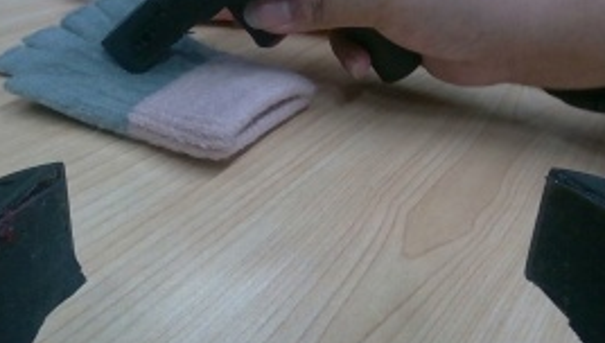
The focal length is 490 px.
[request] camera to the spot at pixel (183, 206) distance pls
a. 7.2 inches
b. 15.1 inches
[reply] a
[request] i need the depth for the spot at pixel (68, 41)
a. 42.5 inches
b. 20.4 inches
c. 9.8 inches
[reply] c
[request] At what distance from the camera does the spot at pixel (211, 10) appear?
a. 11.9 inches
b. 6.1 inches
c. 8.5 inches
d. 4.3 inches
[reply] c
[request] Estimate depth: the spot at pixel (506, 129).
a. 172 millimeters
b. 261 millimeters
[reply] b
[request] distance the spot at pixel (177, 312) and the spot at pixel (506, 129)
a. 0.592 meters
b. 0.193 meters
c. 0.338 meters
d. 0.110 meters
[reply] b
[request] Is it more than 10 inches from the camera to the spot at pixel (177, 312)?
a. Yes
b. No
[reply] b
